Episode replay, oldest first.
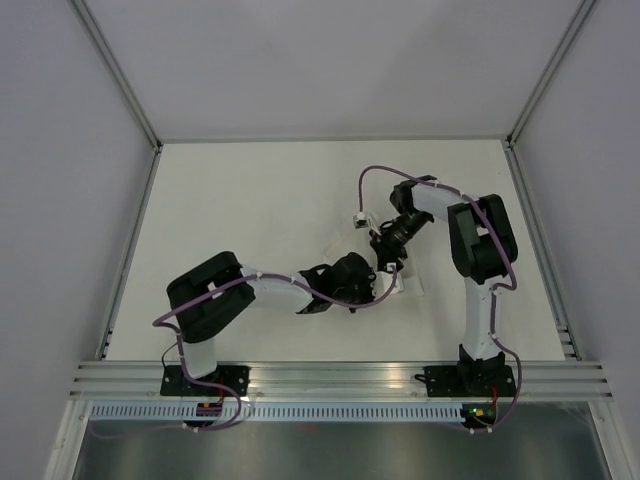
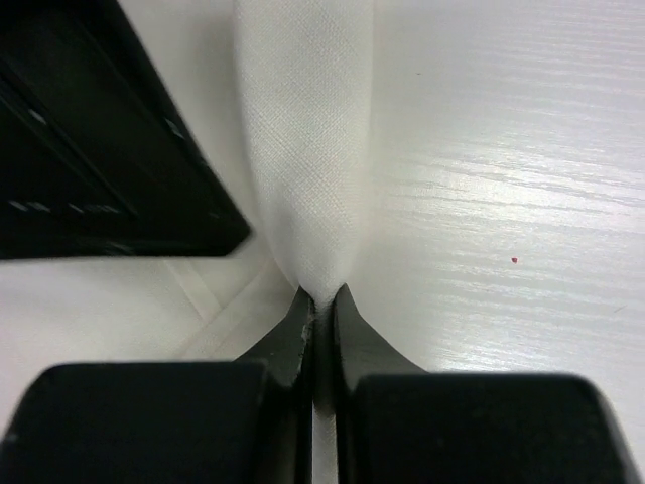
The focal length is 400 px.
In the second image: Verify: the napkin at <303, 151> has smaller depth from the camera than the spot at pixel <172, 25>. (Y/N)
Y
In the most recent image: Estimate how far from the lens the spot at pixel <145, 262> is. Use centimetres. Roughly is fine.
Close to 17 centimeters.
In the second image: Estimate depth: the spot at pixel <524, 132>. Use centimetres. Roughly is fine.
14 centimeters, roughly.
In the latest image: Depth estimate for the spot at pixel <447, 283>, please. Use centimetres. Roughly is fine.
Around 15 centimeters.
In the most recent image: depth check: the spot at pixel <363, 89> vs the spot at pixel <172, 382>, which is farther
Looks like the spot at pixel <363, 89>.
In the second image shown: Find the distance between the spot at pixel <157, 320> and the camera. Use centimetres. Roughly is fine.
Its depth is about 17 centimeters.
